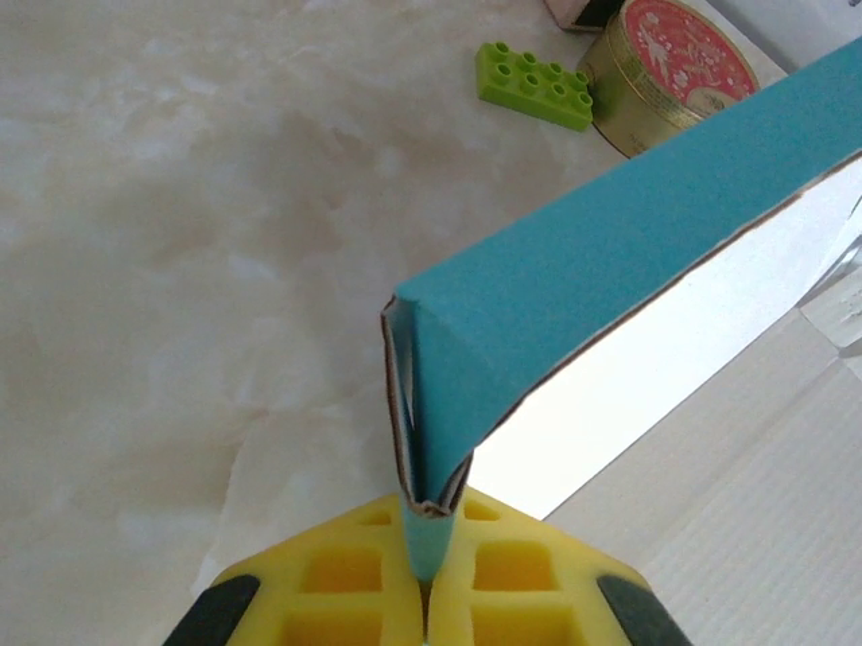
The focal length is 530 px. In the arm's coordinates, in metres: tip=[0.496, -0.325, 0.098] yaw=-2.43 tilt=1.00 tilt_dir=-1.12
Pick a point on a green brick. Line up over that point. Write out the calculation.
Green brick: at (532, 84)
Spot straight below the gripper: (330, 556)
Error right in the picture ≈ 0.079 m
Error up in the picture ≈ 0.224 m
Picture right, in the arm's axes = (cos(yaw), sin(yaw)) = (cos(-2.43), sin(-2.43)) = (-0.757, -0.653)
Picture up, in the arm's axes = (-sin(yaw), cos(yaw)) = (0.653, -0.757)
Move = error right × picture right + error up × picture up = 0.079 × (-0.757, -0.653) + 0.224 × (0.653, -0.757) = (0.086, -0.221) m
Target = tip + move = (0.496, -0.325) + (0.086, -0.221) = (0.582, -0.546) m
Distance to move = √(0.086² + (-0.221)²) = 0.237 m
Lined up before the move (within 0.02 m)? 0.237 ≥ 0.02, so no
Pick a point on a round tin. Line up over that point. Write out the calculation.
Round tin: at (680, 67)
Spot straight below the gripper: (330, 556)
Error right in the picture ≈ 0.153 m
Error up in the picture ≈ 0.238 m
Picture right, in the arm's axes = (cos(yaw), sin(yaw)) = (cos(-2.43), sin(-2.43)) = (-0.757, -0.653)
Picture up, in the arm's axes = (-sin(yaw), cos(yaw)) = (0.653, -0.757)
Move = error right × picture right + error up × picture up = 0.153 × (-0.757, -0.653) + 0.238 × (0.653, -0.757) = (0.040, -0.280) m
Target = tip + move = (0.496, -0.325) + (0.040, -0.280) = (0.536, -0.605) m
Distance to move = √(0.040² + (-0.280)²) = 0.283 m
Lined up before the move (within 0.02 m)? 0.283 ≥ 0.02, so no
